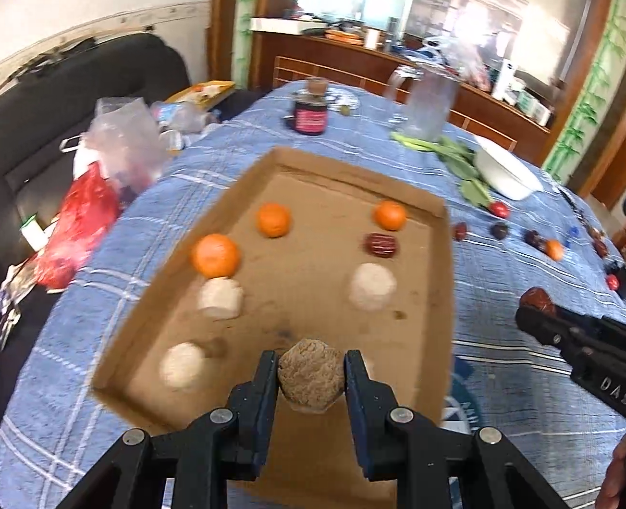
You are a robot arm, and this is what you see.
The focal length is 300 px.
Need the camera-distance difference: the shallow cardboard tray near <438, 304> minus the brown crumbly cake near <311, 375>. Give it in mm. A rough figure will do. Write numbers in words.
One hundred twenty-nine millimetres.
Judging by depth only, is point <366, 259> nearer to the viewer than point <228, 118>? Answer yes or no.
Yes.
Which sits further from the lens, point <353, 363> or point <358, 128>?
Point <358, 128>.
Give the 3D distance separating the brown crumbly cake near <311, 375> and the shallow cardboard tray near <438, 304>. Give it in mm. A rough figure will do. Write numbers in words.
One hundred sixty-eight millimetres.
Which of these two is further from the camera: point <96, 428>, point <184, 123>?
Point <184, 123>.
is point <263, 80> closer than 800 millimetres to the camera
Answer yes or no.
No.
